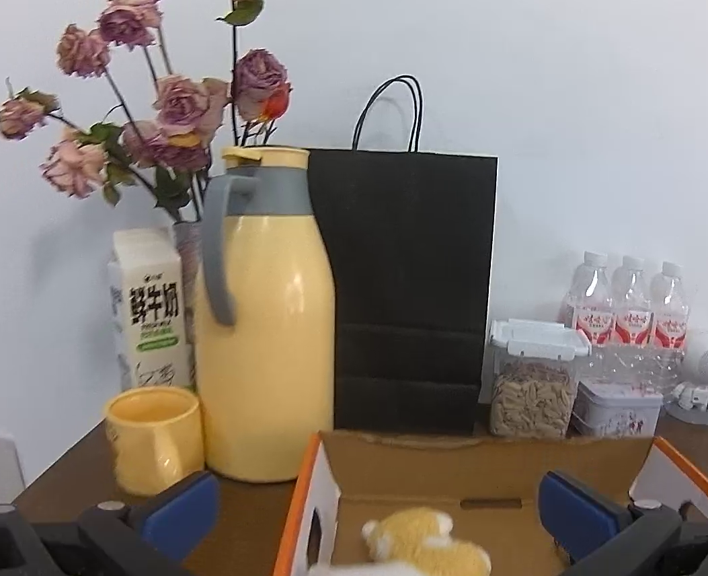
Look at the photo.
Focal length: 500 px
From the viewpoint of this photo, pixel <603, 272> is 62.9 cm away.
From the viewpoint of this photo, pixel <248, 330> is 43.1 cm away.
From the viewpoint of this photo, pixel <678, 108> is 60.3 cm away.
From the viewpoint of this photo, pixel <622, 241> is 64.1 cm away.
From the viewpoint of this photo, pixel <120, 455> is 40.8 cm away.
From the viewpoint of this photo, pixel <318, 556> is 31.1 cm away.
